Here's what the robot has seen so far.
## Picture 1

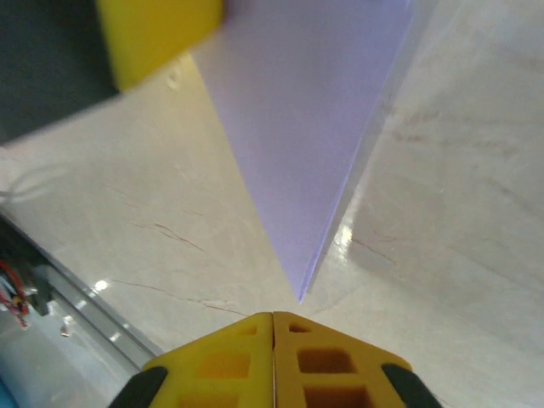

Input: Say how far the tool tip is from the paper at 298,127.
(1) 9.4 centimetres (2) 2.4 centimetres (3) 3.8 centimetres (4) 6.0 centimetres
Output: (4) 6.0 centimetres
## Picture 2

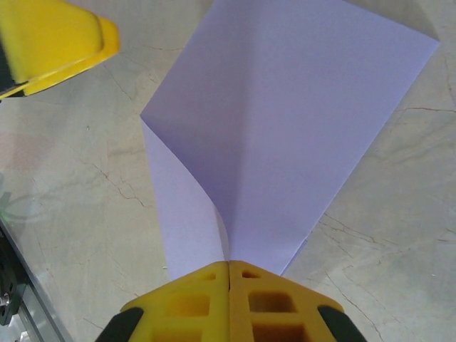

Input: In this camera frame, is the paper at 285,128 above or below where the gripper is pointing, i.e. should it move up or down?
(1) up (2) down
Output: (1) up
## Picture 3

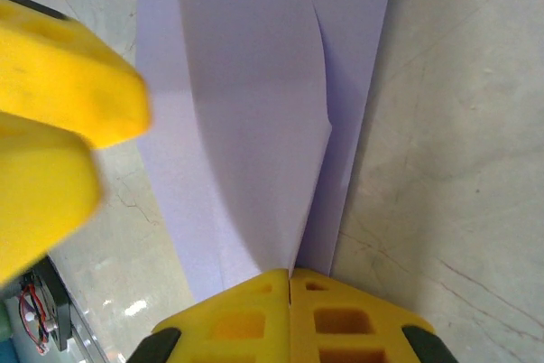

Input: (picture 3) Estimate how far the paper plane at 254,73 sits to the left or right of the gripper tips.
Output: 0.9 centimetres left
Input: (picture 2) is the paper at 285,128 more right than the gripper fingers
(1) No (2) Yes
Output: (2) Yes
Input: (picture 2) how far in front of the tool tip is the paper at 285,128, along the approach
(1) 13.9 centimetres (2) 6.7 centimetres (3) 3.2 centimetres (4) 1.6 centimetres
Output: (2) 6.7 centimetres
